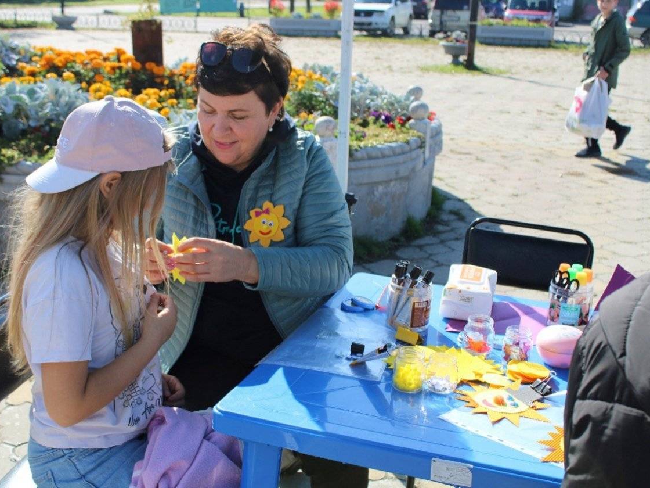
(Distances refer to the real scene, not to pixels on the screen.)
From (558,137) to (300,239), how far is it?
25.0ft

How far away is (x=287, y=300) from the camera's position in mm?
2354

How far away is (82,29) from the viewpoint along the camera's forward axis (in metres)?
22.5

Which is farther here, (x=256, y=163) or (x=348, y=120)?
(x=348, y=120)

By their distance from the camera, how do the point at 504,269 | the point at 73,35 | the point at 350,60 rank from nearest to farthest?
the point at 504,269 < the point at 350,60 < the point at 73,35

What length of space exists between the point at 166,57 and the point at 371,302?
13809 mm

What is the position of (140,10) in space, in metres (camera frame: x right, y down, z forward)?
(-1.86, -2.35, 7.39)

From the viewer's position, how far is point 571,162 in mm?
7963

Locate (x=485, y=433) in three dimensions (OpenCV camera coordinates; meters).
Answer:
(0.36, 0.43, 1.66)

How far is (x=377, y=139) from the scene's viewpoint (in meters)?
5.28

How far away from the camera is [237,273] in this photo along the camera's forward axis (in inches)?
81.7

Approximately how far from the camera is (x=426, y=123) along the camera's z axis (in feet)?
18.6

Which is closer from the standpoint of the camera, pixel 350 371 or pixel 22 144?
pixel 350 371

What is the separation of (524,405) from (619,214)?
493cm

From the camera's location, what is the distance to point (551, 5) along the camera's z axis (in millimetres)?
24631

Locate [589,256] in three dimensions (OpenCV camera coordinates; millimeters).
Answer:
(1003, 47, 2804)

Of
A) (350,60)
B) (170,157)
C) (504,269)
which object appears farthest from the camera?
(350,60)

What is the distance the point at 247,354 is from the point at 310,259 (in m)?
0.40

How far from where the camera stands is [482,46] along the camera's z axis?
2107 centimetres

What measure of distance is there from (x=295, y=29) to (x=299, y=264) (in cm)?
2165

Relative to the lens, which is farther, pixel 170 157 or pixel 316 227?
pixel 316 227

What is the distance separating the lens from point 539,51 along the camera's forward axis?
20.2 m

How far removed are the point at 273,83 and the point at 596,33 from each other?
6.42 m
